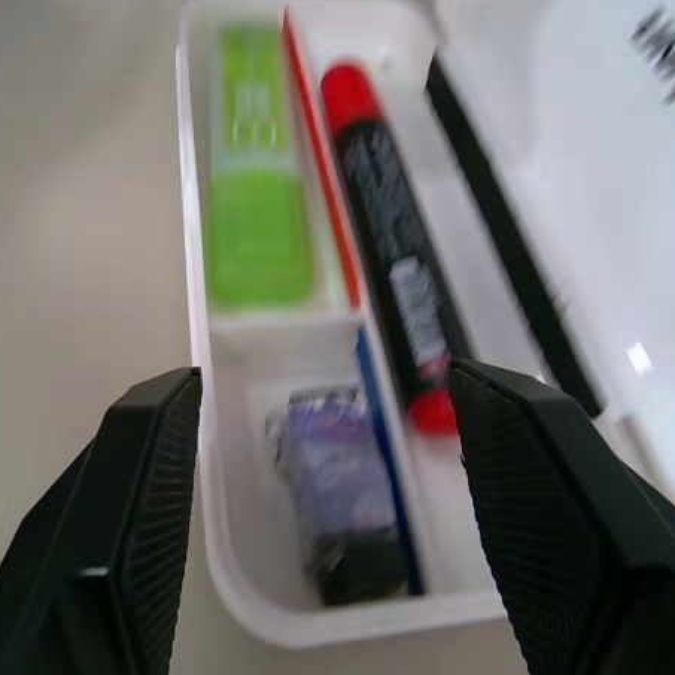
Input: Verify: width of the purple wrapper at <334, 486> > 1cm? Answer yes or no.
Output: yes
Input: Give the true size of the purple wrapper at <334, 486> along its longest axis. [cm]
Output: 5
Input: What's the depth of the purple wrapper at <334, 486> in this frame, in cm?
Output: 13
